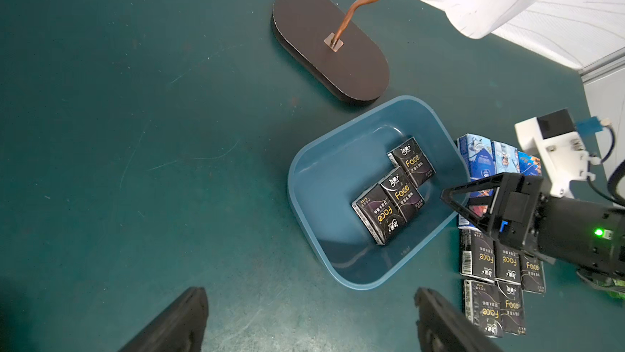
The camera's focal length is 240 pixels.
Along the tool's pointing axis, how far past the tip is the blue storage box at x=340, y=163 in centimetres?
25.5 cm
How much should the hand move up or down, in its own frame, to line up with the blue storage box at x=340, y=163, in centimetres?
down: 6.6 cm
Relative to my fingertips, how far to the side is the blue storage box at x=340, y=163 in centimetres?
right: 4.1 cm
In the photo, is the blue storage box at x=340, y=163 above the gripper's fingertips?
yes
